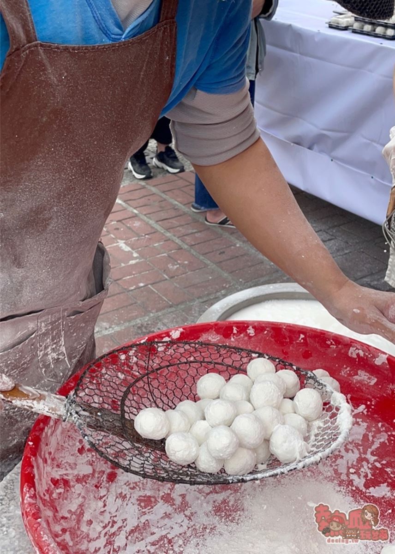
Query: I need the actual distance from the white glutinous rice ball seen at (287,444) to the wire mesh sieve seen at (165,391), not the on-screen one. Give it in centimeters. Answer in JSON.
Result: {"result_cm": 22.6}
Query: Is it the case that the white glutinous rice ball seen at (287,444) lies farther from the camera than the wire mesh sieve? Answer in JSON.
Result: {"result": false}
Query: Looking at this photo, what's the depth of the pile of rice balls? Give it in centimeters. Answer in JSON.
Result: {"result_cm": 101.6}
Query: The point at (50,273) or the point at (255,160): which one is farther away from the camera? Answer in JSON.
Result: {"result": "point at (255,160)"}
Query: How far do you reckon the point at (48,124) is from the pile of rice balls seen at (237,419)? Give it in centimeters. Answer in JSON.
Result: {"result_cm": 41.1}
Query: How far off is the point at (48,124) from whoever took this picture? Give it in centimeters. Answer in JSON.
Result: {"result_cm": 86.6}
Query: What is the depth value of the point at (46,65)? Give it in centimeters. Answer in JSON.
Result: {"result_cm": 84.3}
